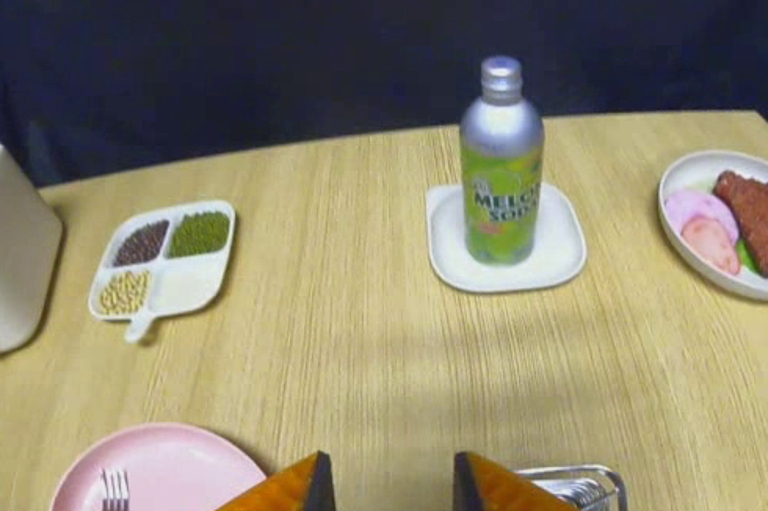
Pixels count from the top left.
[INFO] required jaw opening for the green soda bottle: 6 centimeters
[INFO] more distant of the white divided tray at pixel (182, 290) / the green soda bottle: the white divided tray
